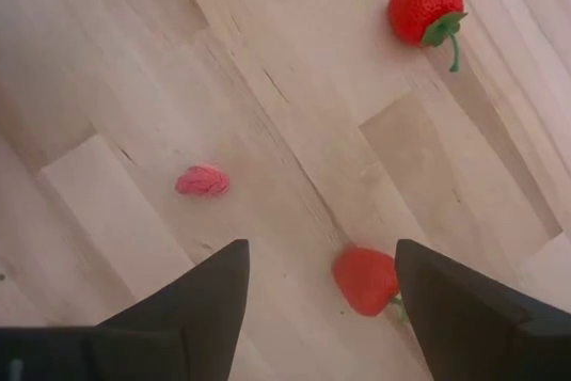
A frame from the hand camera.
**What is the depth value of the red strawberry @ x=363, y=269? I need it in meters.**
0.215 m.

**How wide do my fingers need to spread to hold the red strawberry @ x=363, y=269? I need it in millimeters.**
43 mm.

